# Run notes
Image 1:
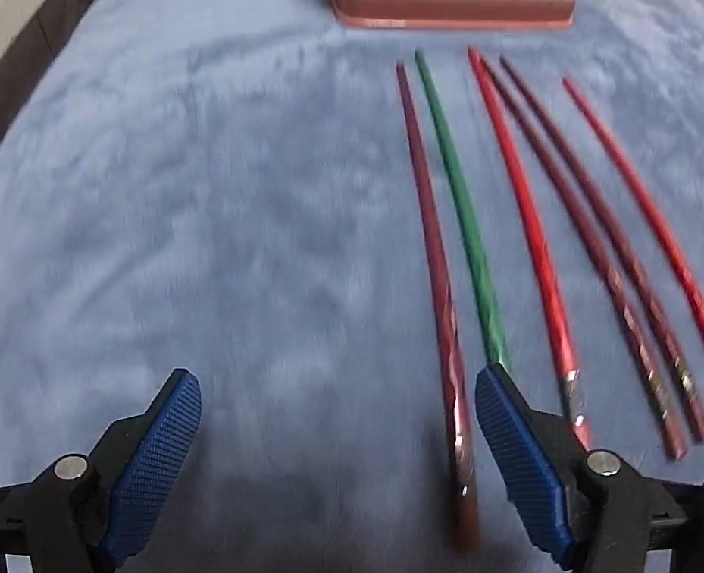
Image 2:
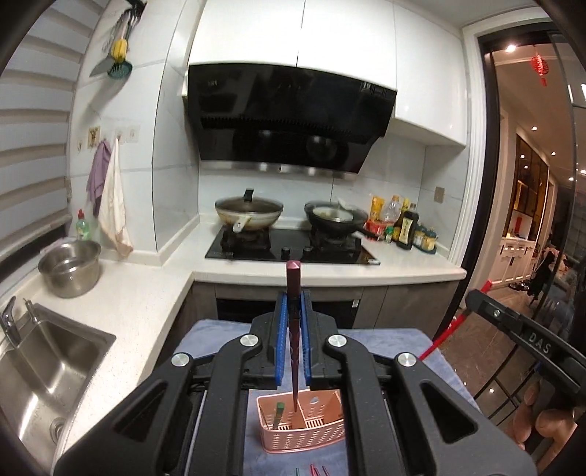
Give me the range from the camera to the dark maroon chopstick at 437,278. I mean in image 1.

The dark maroon chopstick at 437,278 sits about 18.4 cm away.

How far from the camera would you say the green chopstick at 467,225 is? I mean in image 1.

About 19.5 cm from the camera.

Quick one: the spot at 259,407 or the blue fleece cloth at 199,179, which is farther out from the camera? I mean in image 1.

I'd go with the blue fleece cloth at 199,179.

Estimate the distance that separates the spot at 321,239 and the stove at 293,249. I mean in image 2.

16.5 cm or so.

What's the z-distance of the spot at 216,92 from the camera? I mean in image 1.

22.7 cm from the camera.

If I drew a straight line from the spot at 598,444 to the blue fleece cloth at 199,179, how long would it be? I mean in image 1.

About 20.3 cm apart.

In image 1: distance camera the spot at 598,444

Approximately 15.6 cm.

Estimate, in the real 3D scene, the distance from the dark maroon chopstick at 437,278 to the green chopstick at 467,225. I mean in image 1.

Close to 3.0 cm.

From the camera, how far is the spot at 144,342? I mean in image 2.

About 40.1 cm.

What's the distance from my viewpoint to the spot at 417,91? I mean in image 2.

Maybe 79.3 cm.

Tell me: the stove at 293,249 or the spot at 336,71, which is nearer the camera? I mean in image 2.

Closer: the spot at 336,71

